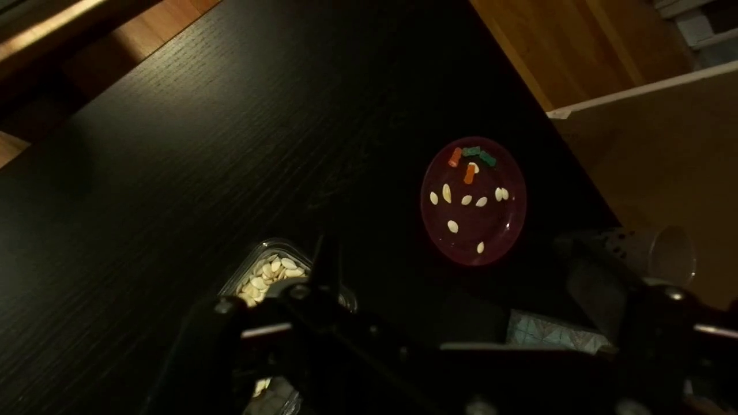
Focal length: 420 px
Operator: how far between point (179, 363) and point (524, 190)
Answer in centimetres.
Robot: 61.0 centimetres.
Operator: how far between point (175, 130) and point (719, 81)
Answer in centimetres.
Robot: 117.0 centimetres.
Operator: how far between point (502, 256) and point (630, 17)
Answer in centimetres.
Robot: 170.5 centimetres.
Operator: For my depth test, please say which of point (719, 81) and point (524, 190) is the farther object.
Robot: Point (719, 81).
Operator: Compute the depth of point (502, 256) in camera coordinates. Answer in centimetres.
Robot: 63.8 centimetres.
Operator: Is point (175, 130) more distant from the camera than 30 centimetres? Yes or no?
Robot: Yes.
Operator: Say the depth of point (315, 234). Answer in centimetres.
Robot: 53.1 centimetres.
